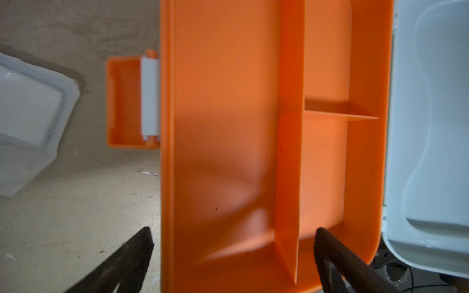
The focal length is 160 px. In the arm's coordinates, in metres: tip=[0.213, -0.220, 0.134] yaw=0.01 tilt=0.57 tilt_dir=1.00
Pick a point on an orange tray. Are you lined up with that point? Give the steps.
Orange tray: pixel (276, 71)
Going straight down, the gripper lands at: (202, 187)
Error right in the image ≈ 0.029 m
Error up in the image ≈ 0.094 m
Image right, in the arm's axes = (cos(yaw), sin(yaw)) = (cos(0.01), sin(0.01)) = (1.000, 0.010)
Image up, in the arm's axes = (-sin(yaw), cos(yaw)) = (-0.010, 1.000)
Move = error right × image right + error up × image up = 0.029 × (1.000, 0.010) + 0.094 × (-0.010, 1.000) = (0.028, 0.094) m
Goal = tip + move = (0.213, -0.220) + (0.028, 0.094) = (0.241, -0.126) m
Distance to move = √(0.028² + 0.094²) = 0.098 m
Lined up (within 0.02 m)? 0.098 ≥ 0.02, so no
